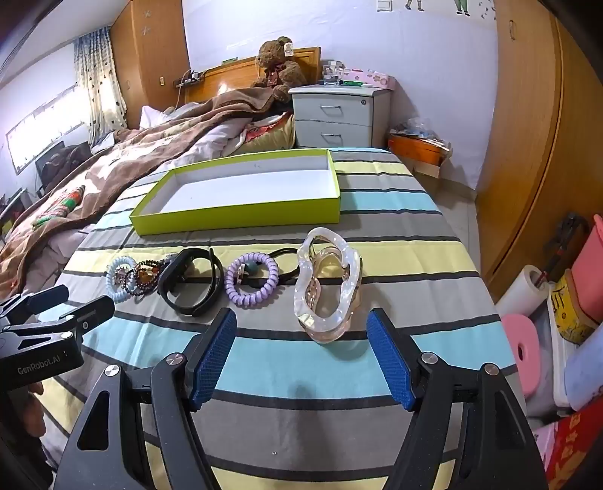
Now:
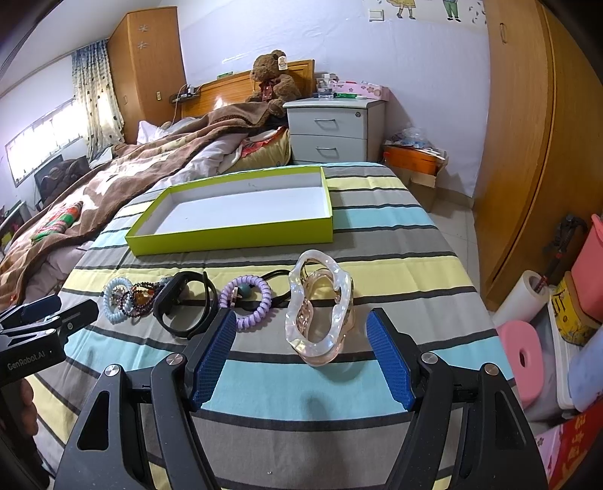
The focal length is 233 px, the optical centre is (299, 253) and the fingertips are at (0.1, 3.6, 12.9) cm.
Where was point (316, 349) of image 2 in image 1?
[325, 324]
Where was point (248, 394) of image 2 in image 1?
[253, 371]
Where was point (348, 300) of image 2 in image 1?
[357, 276]
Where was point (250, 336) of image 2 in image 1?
[256, 312]
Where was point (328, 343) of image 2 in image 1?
[337, 319]
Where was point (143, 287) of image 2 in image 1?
[147, 265]
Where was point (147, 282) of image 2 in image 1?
[152, 260]
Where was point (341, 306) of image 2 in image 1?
[350, 282]
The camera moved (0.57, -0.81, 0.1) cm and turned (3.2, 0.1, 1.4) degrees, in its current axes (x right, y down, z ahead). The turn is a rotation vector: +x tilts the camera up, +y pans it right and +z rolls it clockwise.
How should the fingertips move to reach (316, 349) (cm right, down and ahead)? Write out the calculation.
Same point in image 1: (325, 324)
Lens distortion: too large to triangulate
Estimated depth ~ 13.7 cm
Right of the camera ~ 1.1 cm
Down from the camera ~ 6.0 cm
From the fingertips = (right, down, depth) - fingertips = (1.1, 6.0, 13.7) - (0.1, 3.6, 12.9) = (1.0, 2.4, 0.8) cm
Between the fingers? no
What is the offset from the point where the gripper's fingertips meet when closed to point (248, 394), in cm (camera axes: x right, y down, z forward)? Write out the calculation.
Same point in image 1: (253, 371)
Lens distortion: too large to triangulate
Estimated depth ~ 14.0 cm
Right of the camera ~ -3.6 cm
Down from the camera ~ 10.0 cm
From the fingertips = (right, down, depth) - fingertips = (-3.6, 10.0, 14.0) - (0.1, 3.6, 12.9) = (-3.7, 6.4, 1.1) cm
Between the fingers? no
